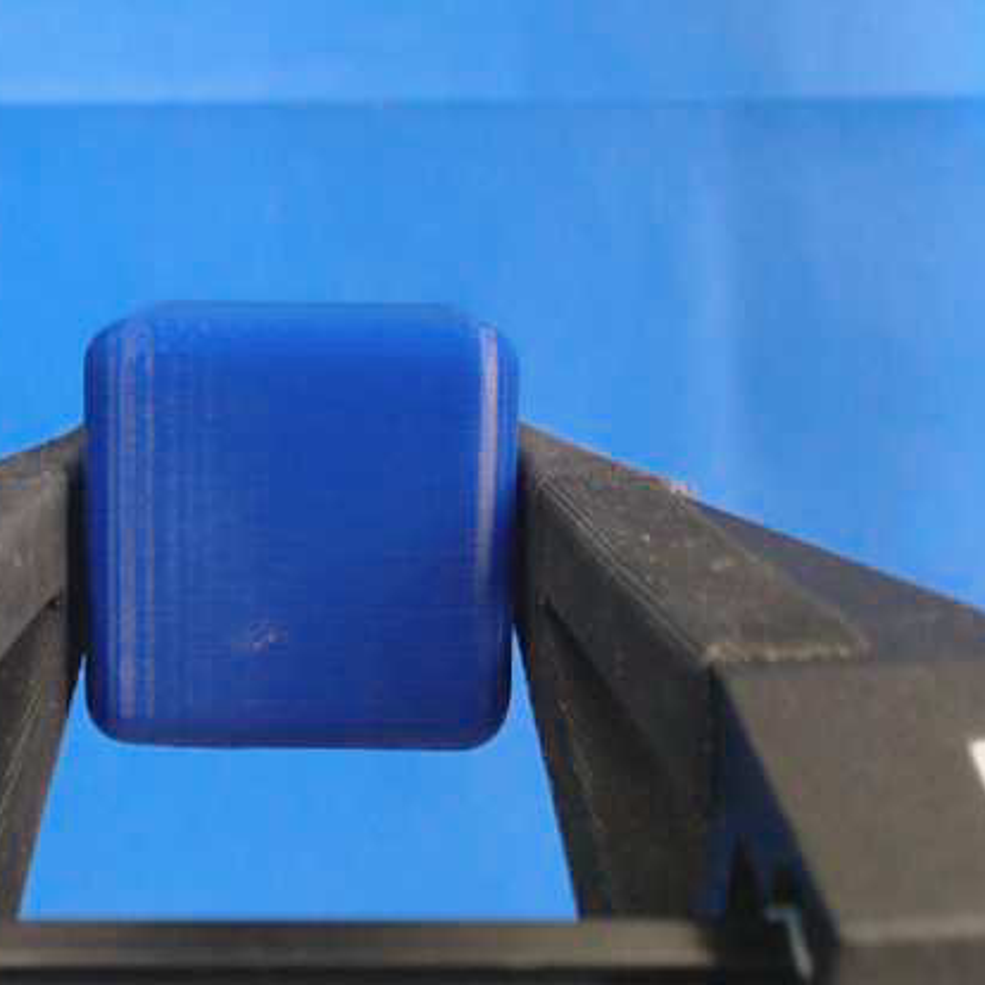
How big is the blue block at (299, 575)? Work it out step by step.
True size ≈ 4.0 cm
Opposite edges: (298, 746), (302, 306)
Apparent size = sqrt((302 - 298)^2 + (746 - 306)^2) = 440 px
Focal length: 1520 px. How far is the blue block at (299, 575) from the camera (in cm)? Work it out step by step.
Distance from the camera = focal length * true size / apparent size = 1520 * 4.0 / 440 = 13.8 cm
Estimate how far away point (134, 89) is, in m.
0.40
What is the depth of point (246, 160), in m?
0.40
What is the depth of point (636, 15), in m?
0.40
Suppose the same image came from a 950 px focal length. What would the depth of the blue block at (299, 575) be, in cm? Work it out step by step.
Distance from the camera = focal length * true size / apparent size = 950 * 4.0 / 440 = 8.6 cm
